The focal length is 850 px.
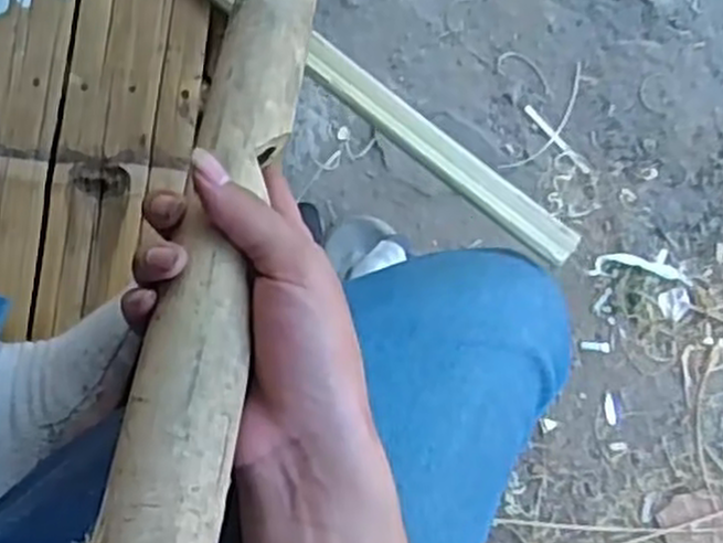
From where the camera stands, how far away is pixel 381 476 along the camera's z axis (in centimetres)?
33.1

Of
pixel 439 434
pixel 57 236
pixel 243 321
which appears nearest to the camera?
pixel 243 321

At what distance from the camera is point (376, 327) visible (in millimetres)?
423

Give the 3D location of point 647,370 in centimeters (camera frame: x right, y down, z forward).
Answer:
(36.2, 12.6, 119.1)

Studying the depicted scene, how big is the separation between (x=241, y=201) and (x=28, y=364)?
0.159m

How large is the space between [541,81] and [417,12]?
0.194 meters

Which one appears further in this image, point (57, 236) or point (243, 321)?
point (57, 236)

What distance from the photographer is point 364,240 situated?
1115mm

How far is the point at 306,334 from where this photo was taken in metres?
0.317

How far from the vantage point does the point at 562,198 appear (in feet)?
3.951

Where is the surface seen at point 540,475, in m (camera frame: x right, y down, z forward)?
(0.221, 0.258, 1.156)

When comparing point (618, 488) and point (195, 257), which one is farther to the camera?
point (618, 488)

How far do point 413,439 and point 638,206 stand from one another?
91.3 cm

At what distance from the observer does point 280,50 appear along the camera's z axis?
1.281 feet

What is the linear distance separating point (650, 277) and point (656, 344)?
8.8 cm

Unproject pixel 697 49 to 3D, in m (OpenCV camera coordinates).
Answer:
(0.453, -0.308, 1.249)

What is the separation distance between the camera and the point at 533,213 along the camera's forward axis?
503mm

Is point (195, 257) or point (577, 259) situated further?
point (577, 259)

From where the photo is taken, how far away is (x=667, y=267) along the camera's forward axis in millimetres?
1213

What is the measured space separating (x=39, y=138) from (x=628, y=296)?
90.1 cm

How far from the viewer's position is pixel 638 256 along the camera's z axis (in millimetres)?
1209

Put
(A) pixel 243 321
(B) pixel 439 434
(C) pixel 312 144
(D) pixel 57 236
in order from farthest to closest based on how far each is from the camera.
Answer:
(C) pixel 312 144 → (D) pixel 57 236 → (B) pixel 439 434 → (A) pixel 243 321

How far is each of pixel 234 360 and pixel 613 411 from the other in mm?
951
